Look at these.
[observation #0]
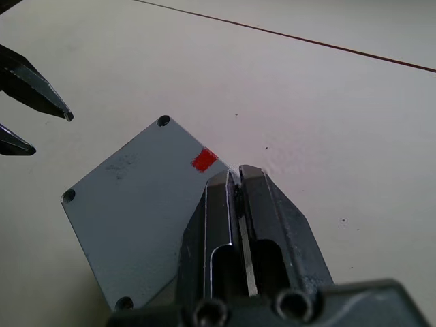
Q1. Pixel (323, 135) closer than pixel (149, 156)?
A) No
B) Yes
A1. A) No

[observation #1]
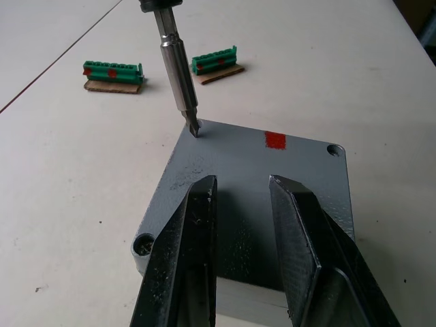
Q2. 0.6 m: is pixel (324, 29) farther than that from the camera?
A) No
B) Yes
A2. A) No

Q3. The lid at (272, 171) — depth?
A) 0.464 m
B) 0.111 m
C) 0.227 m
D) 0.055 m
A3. B) 0.111 m

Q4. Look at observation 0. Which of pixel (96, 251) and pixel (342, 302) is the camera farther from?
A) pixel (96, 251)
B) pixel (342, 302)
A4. A) pixel (96, 251)

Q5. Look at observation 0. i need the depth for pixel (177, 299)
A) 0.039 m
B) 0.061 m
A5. B) 0.061 m

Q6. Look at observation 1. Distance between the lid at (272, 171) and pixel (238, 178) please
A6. 0.015 m.

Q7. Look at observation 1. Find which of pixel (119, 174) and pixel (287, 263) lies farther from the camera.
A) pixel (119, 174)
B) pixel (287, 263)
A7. A) pixel (119, 174)

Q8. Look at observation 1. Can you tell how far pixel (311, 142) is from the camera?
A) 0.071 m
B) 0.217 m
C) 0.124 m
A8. C) 0.124 m

